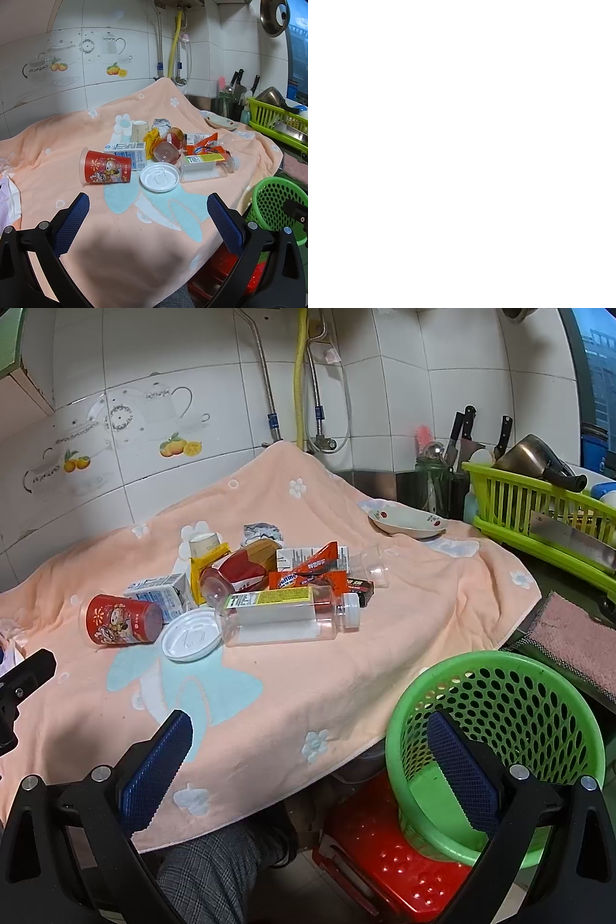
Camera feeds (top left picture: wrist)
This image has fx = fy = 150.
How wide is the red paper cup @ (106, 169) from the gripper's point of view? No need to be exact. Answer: 7 cm
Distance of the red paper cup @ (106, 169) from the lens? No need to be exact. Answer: 31 cm
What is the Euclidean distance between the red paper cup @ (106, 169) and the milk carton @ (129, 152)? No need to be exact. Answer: 8 cm
